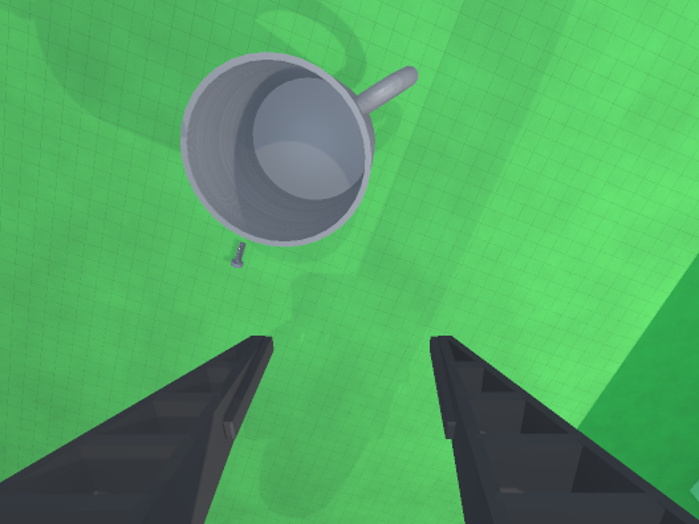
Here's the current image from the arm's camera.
Query: How much should the claw move across and up or down to aim at the mug seen at column 281, row 146? Answer in a sentence.
Result: 0.065 meters to the left and 0.037 meters up should do it.
Query: Measured only along the gripper's pointing direction, how far away from the fingertips is the mug seen at column 281, row 146? Answer in a sentence.
Result: The mug seen at column 281, row 146 is 0.190 meters ahead.
Query: need to line the fingers up with the bolt seen at column 239, row 256, which way, left or right? Answer in a sentence.
Result: It's left for the bolt seen at column 239, row 256.
Query: Would a move to the left bring the gripper in line with the surface at column 504, row 295?
Result: No
Query: would 0.5 meters of forward travel leave the gripper short of the surface at column 641, row 33
Result: No
Query: Wrist camera view: which way, up or down, to aim the gripper at the surface at column 641, row 33? Tell me briefly.
Result: Up, as the camera sees it.
Query: I need to center on the surface at column 641, row 33. Shift left or right? Tell me briefly.
Result: Right, no doubt.
